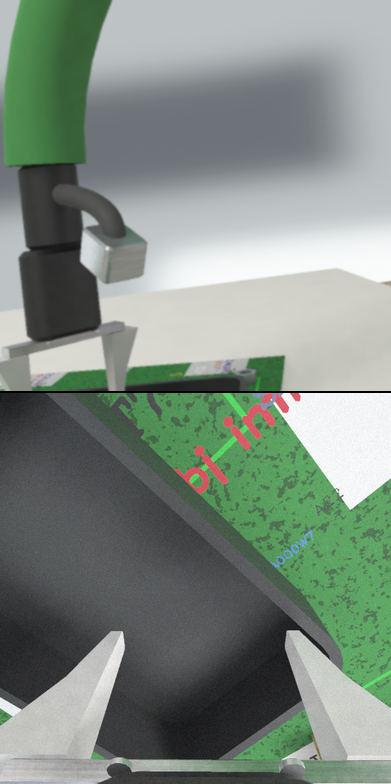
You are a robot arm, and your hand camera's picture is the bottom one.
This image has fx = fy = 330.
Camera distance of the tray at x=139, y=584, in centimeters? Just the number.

15.5

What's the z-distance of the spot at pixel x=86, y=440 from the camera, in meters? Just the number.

0.128

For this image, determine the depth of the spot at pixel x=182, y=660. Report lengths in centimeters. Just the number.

17.3

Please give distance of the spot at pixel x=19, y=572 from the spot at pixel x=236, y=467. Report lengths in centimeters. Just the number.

10.9

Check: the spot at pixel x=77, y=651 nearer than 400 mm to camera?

yes

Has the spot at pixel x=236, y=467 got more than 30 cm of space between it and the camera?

no

